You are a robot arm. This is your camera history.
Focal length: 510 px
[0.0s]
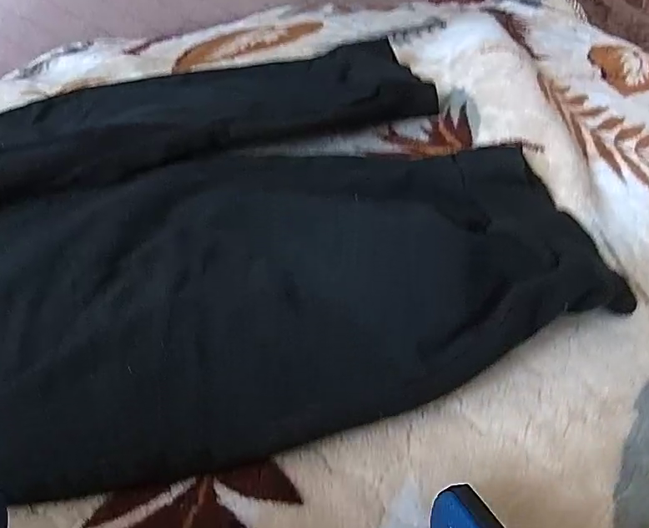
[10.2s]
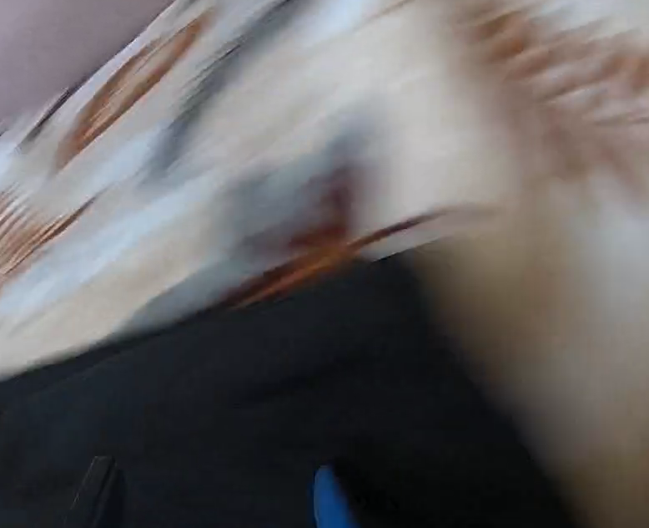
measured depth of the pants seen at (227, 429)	14.3 cm
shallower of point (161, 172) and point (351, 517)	point (351, 517)
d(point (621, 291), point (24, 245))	32.4 cm
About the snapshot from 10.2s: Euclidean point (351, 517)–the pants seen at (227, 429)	6.5 cm
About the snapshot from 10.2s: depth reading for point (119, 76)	41.6 cm
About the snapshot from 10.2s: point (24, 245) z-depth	29.4 cm
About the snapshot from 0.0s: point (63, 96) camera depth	34.8 cm
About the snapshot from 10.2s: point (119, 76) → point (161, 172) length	20.4 cm
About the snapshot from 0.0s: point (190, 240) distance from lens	19.7 cm
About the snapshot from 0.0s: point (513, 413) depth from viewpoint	13.6 cm
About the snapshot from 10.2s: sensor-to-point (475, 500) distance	11.2 cm
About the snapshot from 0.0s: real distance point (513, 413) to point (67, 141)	23.4 cm
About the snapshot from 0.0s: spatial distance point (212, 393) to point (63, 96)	31.7 cm
